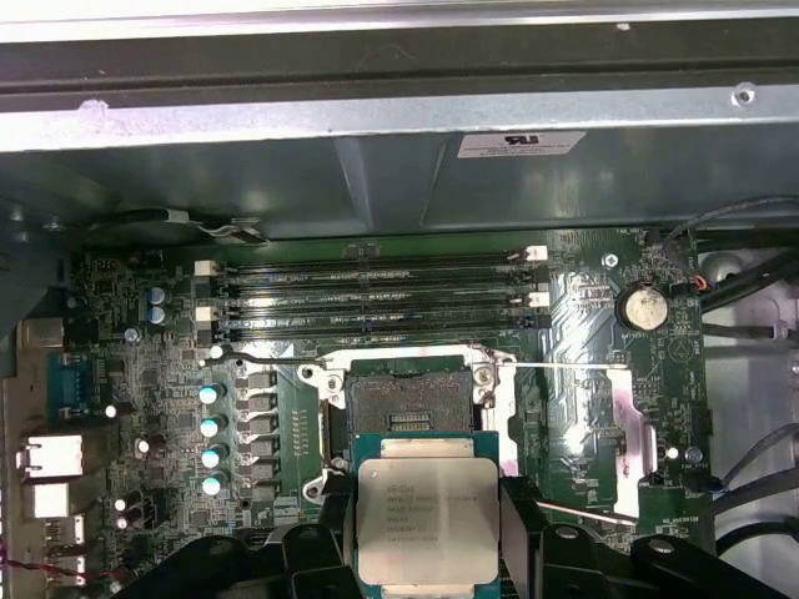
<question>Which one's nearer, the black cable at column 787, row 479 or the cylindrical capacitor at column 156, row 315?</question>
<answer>black cable</answer>
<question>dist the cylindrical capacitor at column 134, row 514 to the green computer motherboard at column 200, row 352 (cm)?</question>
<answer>7.9</answer>
